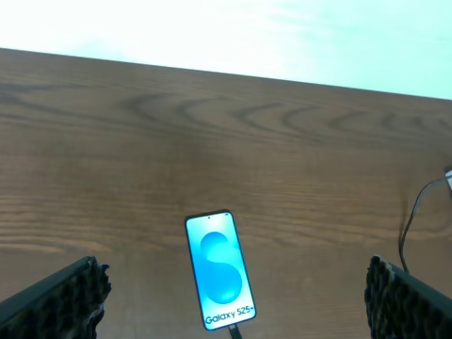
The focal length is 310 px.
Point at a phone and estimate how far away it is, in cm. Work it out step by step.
Location: (228, 309)
Endpoints: (194, 274), (244, 264)
Apparent size = √((244 - 194)² + (274 - 264)²) = 51 px
True size ≈ 7.3 cm
Distance = focal length · true size / apparent size = 310 · 7.3 / 51 = 44.4 cm
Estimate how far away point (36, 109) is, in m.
0.491
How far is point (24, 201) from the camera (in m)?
0.426
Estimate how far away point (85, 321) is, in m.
0.085
